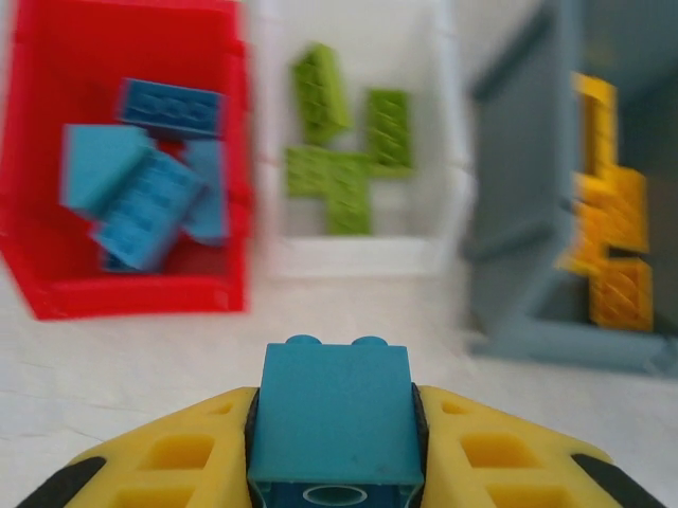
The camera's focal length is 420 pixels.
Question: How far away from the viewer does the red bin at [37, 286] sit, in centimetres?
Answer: approximately 21.8 cm

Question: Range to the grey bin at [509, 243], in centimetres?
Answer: approximately 25.4 cm

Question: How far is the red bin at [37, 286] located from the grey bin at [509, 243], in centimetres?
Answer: approximately 26.7 cm

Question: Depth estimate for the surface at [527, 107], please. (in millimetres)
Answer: approximately 275 mm

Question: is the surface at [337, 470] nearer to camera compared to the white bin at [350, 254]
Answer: yep

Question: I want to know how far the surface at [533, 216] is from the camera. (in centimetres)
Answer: approximately 23.2 cm

